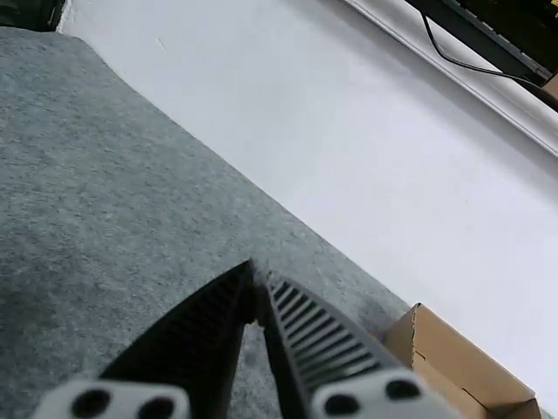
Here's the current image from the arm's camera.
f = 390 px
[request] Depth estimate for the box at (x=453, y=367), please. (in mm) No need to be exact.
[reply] 421 millimeters
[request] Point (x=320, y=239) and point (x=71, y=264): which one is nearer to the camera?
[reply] Point (x=71, y=264)
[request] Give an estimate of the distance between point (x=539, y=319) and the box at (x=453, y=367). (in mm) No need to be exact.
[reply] 133 millimeters
